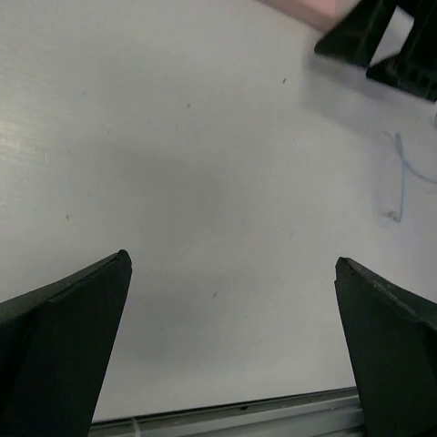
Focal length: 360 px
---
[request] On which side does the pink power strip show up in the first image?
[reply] right
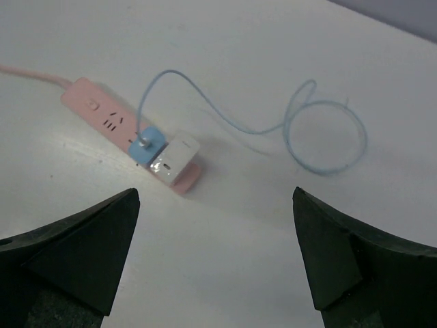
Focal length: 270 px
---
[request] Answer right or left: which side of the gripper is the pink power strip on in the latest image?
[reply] left
